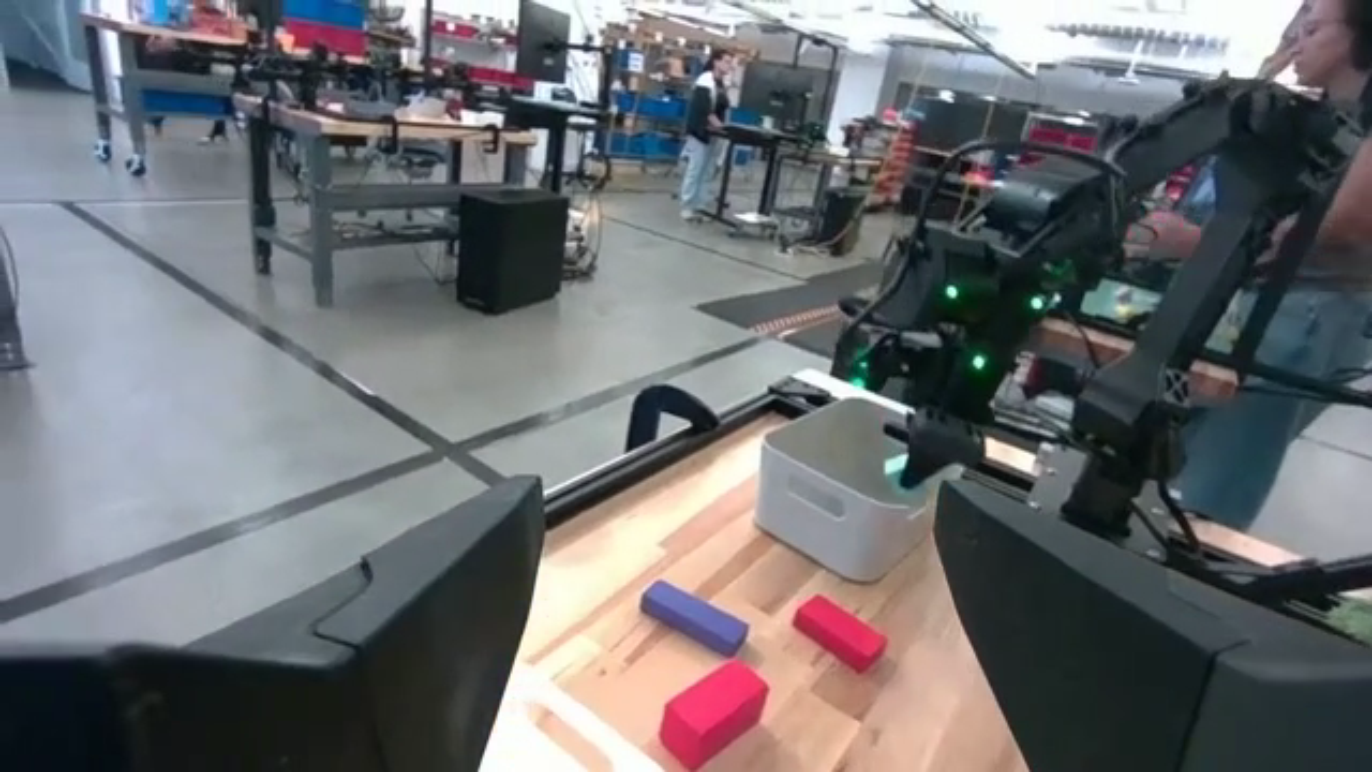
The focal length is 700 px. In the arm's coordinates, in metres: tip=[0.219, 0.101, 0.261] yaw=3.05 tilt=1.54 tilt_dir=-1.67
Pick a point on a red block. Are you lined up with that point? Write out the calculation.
Red block: at (826, 622)
Spot straight below the gripper: below the picture
Offset right in the picture ≈ 0.128 m
Offset up in the picture ≈ 0.307 m
Picture right, in the arm's axes = (cos(yaw), sin(yaw)) = (cos(3.05), sin(3.05)) = (-0.996, 0.091)
Picture up, in the arm's axes = (-sin(yaw), cos(yaw)) = (-0.091, -0.996)
Move = offset right · picture right + offset up · picture up = 0.128 · (-0.996, 0.091) + 0.307 · (-0.091, -0.996) = (-0.155, -0.294) m
Target = tip + move = (0.219, 0.101) + (-0.155, -0.294) = (0.064, -0.193) m
Length of the move = √((-0.155)² + (-0.294)²) = 0.332 m
Lined up (within 0.02 m)? 0.332 ≥ 0.02, so no
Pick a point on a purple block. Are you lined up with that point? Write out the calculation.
Purple block: at (669, 603)
Spot straight below the gripper: below the picture
Offset right in the picture ≈ 0.015 m
Offset up in the picture ≈ 0.306 m
Picture right, in the arm's axes = (cos(yaw), sin(yaw)) = (cos(3.05), sin(3.05)) = (-0.996, 0.091)
Picture up, in the arm's axes = (-sin(yaw), cos(yaw)) = (-0.091, -0.996)
Move = offset right · picture right + offset up · picture up = 0.015 · (-0.996, 0.091) + 0.306 · (-0.091, -0.996) = (-0.043, -0.303) m
Target = tip + move = (0.219, 0.101) + (-0.043, -0.303) = (0.176, -0.202) m
Length of the move = √((-0.043)² + (-0.303)²) = 0.306 m
Lined up (within 0.02 m)? 0.306 ≥ 0.02, so no
